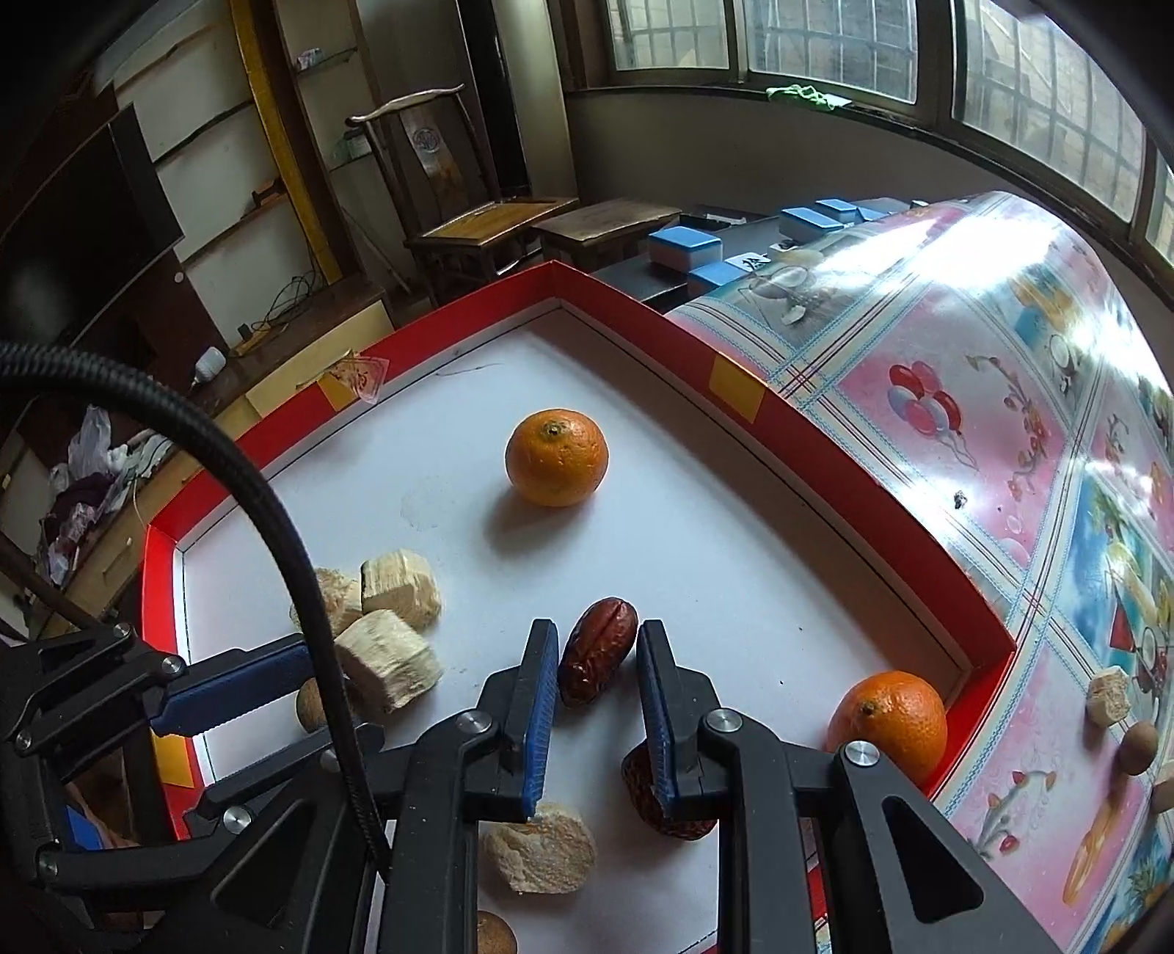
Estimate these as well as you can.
Measured end to end, the brown fruit near (601, 641) is approximately 0.03 m.
From the viewpoint of this photo, the brown fruit near (601, 641) is 0.12 m away.
